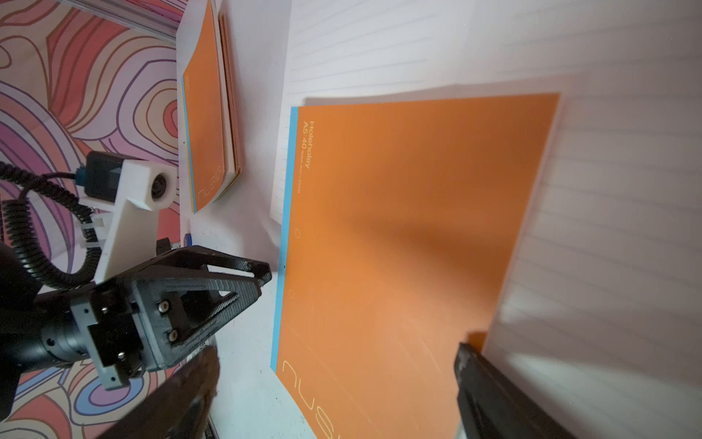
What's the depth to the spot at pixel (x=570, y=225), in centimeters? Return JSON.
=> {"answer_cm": 7.7}
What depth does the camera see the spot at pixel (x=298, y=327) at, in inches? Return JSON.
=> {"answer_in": 7.6}
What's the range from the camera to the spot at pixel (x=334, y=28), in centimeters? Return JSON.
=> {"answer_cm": 15.5}
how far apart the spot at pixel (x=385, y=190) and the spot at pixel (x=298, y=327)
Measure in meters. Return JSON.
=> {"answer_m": 0.127}
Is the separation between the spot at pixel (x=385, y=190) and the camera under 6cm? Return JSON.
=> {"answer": false}
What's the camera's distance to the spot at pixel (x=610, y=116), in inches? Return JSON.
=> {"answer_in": 2.7}
